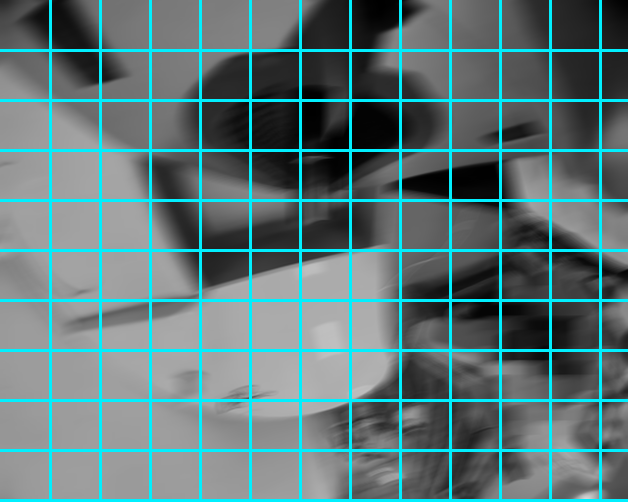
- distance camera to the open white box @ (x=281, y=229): 6.4 inches
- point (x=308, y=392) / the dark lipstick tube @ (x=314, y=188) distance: 19.3 inches
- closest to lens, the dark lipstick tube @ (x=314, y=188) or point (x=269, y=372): the dark lipstick tube @ (x=314, y=188)
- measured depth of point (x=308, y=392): 15.4 inches
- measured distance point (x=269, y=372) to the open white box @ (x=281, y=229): 11.4 inches
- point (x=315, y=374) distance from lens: 13.4 inches
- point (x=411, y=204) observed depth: 44.9 inches
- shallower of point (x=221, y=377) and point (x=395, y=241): point (x=221, y=377)
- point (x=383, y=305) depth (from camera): 10.1 inches
